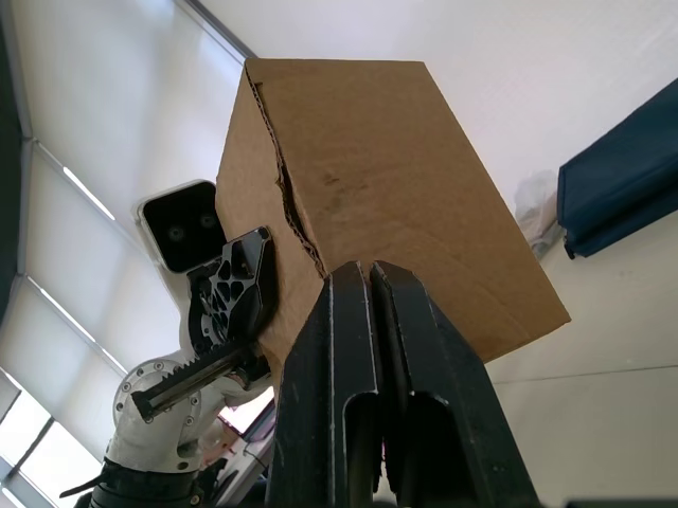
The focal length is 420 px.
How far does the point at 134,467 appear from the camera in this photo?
24.4 centimetres

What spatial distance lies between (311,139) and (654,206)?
0.456 metres

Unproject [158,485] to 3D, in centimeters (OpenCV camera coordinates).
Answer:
(-10.8, 13.9, 24.7)

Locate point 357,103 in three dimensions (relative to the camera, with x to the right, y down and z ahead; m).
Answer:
(0.006, -0.048, 0.132)

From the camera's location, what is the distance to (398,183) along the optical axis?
12.4 cm

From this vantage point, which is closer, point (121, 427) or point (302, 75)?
point (302, 75)

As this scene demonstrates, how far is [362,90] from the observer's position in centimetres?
13.5

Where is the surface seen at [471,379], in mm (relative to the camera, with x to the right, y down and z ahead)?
(20, 19, 64)

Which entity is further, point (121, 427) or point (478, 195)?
point (121, 427)

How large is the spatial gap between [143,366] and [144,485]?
0.069m

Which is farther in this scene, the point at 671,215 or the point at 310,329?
the point at 671,215

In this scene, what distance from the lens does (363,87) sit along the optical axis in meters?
0.136

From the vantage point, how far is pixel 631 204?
44.3cm

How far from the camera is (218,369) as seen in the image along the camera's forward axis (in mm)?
166

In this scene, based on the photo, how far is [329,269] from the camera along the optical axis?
0.108m

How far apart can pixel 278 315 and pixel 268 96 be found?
0.072 m

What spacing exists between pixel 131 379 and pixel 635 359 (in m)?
0.352

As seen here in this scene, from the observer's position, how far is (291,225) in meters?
0.119

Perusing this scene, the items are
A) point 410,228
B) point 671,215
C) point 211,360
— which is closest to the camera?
point 410,228

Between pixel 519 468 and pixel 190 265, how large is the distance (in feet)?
0.616

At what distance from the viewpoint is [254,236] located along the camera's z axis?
13.5 cm

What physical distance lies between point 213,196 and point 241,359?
9.3 cm

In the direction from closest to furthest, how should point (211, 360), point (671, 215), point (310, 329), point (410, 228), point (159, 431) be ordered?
point (310, 329), point (410, 228), point (211, 360), point (159, 431), point (671, 215)
